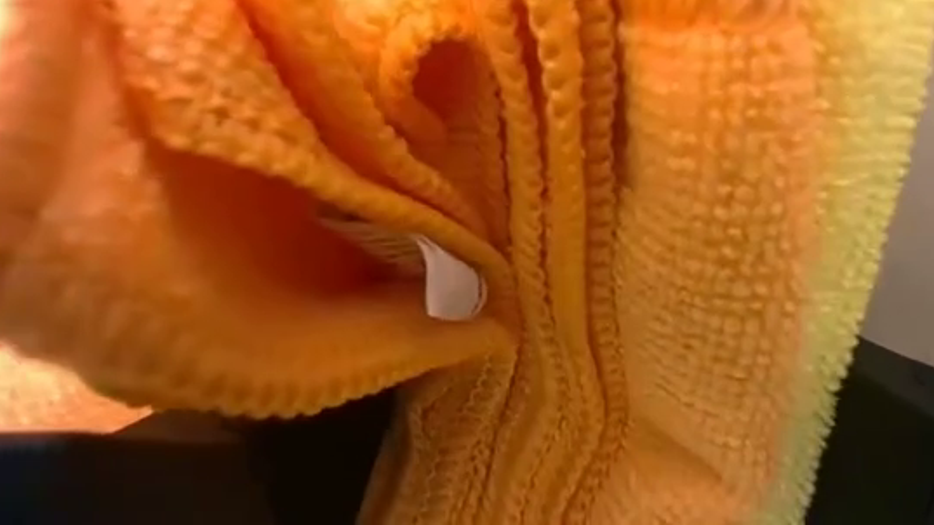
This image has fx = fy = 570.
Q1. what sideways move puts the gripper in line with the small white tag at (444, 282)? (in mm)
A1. 21 millimetres to the left.

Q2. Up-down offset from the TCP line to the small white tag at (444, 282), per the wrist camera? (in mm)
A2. 22 millimetres up.

